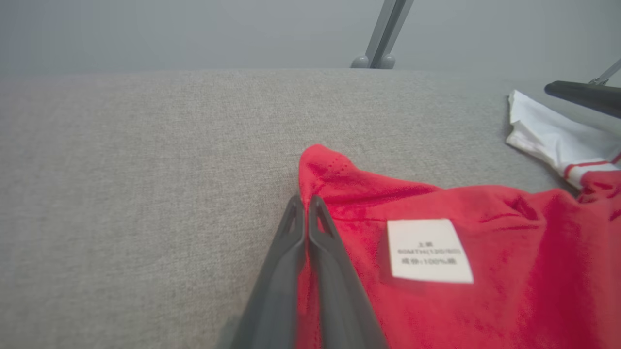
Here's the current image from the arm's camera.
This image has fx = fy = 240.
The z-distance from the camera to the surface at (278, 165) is 15 cm.
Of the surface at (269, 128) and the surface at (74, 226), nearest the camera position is the surface at (74, 226).
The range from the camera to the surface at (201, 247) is 11 cm.
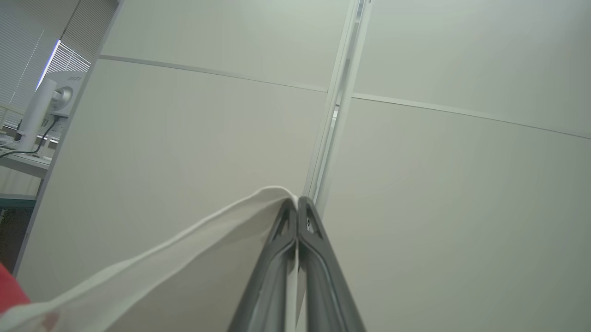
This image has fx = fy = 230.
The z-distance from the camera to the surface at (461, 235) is 52 cm.
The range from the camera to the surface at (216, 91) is 65 cm.
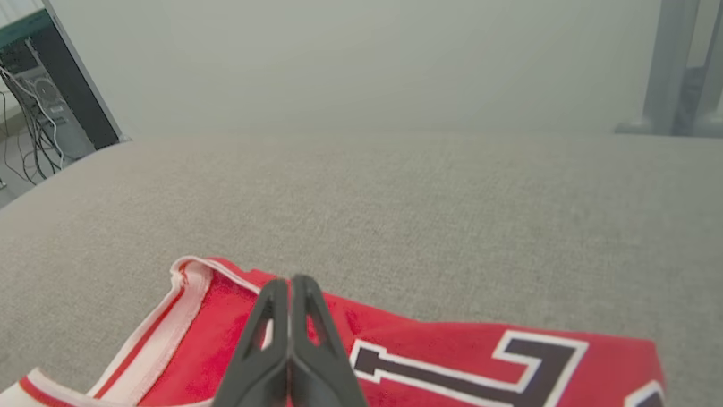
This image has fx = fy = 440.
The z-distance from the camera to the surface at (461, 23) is 55 cm.
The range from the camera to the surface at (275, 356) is 8 cm.
